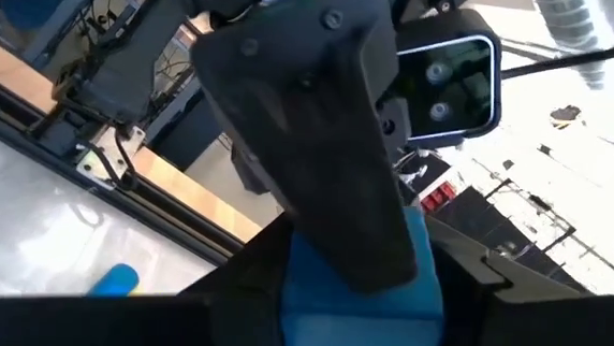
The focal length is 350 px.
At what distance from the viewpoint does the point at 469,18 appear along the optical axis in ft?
0.48

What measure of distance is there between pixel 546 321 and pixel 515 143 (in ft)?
14.78

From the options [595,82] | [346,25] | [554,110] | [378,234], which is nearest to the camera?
[378,234]

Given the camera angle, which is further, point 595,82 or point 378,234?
point 595,82

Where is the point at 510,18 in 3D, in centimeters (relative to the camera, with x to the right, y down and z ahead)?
(217.3, -164.5, 362.8)

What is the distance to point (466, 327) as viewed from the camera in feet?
0.22

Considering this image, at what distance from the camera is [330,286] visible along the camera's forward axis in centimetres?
7.0

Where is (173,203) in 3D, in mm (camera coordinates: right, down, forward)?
(-213, 49, 561)

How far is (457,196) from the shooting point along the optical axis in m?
4.16

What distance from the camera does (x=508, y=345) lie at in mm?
54

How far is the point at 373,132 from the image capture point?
0.07 meters

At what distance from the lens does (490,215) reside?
395.0 centimetres

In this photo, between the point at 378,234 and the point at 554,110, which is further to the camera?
the point at 554,110

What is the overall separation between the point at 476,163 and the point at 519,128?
0.60 m

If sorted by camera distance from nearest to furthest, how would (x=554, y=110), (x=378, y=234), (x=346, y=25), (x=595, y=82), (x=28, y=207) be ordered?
(x=378, y=234), (x=346, y=25), (x=28, y=207), (x=595, y=82), (x=554, y=110)

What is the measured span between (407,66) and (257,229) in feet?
2.15

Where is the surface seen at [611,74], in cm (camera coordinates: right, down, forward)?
(239.6, -77.3, 266.1)

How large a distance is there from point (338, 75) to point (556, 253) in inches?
174.58

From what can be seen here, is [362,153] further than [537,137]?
No

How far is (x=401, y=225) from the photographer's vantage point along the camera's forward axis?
0.06 metres

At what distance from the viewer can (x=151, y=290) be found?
42.7 centimetres

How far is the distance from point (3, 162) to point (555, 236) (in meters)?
4.41

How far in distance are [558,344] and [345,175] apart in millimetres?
42
